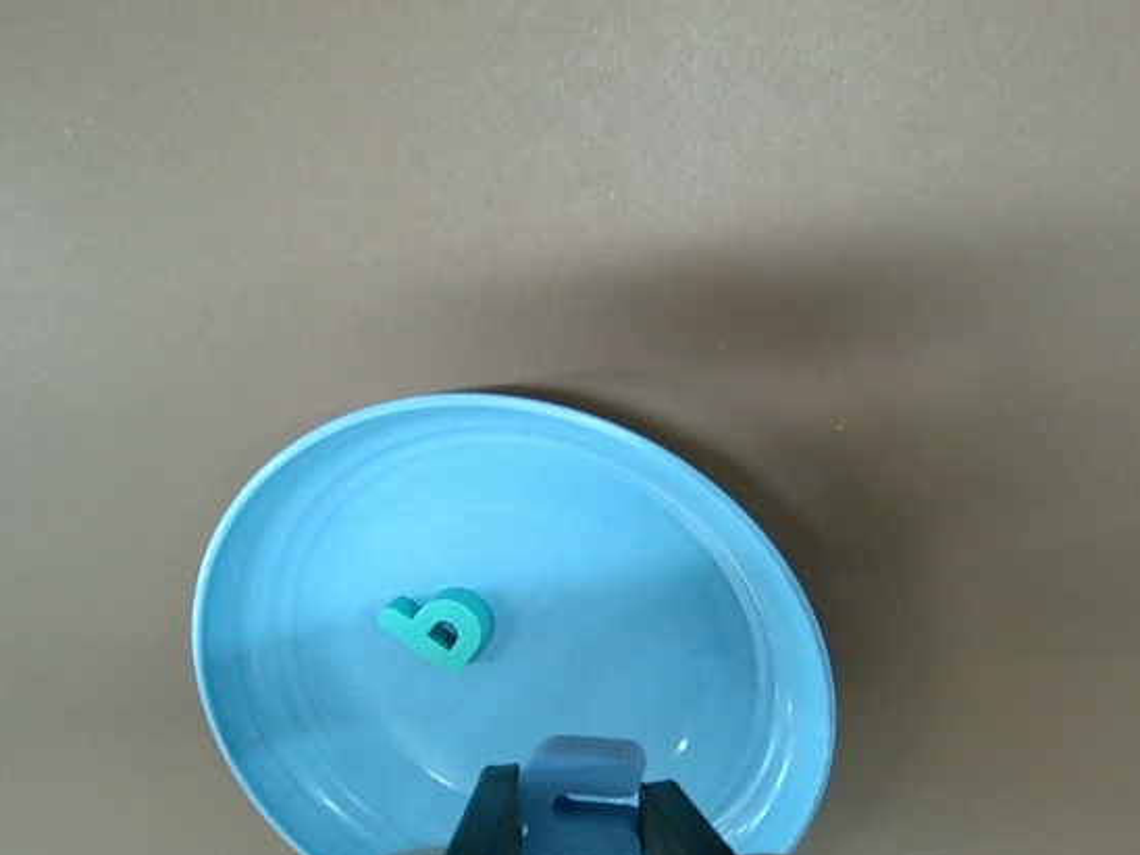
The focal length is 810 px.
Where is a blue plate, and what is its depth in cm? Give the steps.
Pixel: (656, 625)
Endpoints: (194, 658), (810, 607)
Size in the image = √((810 - 194)² + (658 - 607)²) = 618 px
Actual size ≈ 18.7 cm
Depth = focal length · actual size / size in the image = 810 · 18.7 / 618 = 24.5 cm
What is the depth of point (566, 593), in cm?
24.8
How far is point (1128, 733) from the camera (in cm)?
24.7
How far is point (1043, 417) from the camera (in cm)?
21.7
